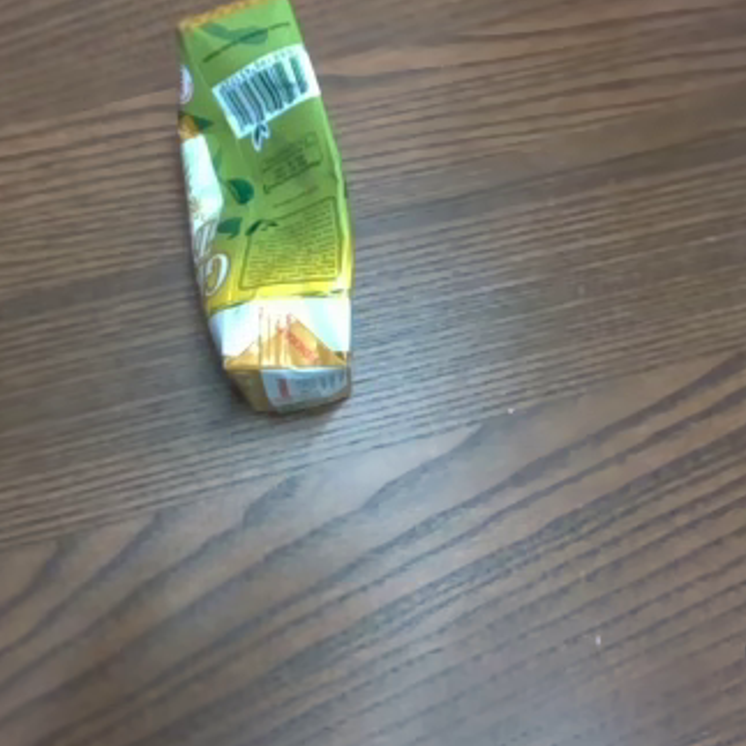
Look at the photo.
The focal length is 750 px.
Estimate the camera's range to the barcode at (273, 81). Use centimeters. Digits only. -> 23.9
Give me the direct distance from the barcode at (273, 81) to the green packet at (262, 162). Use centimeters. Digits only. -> 2.6
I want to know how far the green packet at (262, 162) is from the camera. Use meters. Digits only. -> 0.240
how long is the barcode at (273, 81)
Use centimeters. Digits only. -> 3.2
